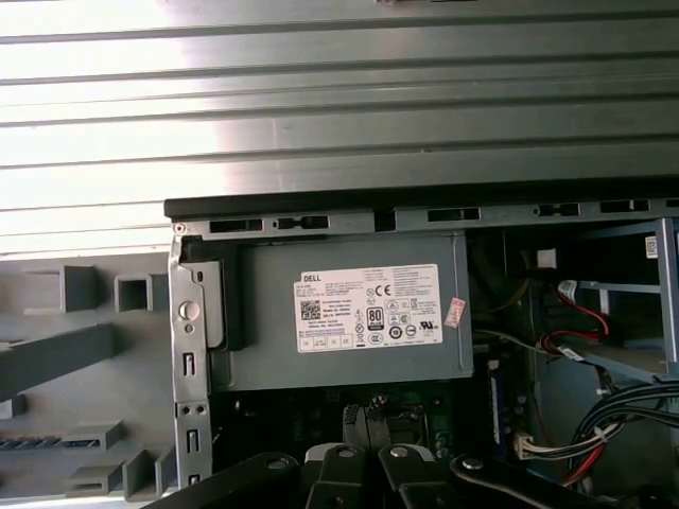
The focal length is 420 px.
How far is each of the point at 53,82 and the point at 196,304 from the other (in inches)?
12.57

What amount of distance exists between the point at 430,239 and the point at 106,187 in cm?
30.8

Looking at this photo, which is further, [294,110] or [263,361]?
[294,110]

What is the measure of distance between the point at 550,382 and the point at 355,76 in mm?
328

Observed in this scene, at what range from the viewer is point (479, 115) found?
38.9 centimetres

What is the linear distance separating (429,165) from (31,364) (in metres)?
0.34

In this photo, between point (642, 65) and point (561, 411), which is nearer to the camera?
point (561, 411)

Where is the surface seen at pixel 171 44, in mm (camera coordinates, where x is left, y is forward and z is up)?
(155, 386, 201)

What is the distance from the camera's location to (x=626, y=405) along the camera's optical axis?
1.011 ft

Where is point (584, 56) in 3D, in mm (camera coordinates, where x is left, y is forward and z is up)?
(-233, 393, 192)

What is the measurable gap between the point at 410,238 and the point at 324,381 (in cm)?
8.9

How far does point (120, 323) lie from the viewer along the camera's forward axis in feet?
1.22

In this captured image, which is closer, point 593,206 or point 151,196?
point 593,206

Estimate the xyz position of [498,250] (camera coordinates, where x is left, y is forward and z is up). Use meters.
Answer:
(-0.144, 0.377, 0.008)

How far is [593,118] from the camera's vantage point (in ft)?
1.28

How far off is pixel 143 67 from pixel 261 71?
109 mm

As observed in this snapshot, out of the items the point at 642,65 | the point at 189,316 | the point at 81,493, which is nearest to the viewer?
the point at 189,316

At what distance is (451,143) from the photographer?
0.39 m

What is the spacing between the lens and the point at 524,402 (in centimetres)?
36.0

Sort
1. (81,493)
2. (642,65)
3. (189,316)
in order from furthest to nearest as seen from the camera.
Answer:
(642,65) > (81,493) > (189,316)

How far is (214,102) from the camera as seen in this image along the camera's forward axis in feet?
1.26

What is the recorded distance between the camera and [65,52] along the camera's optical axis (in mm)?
384

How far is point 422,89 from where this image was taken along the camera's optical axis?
0.39 metres
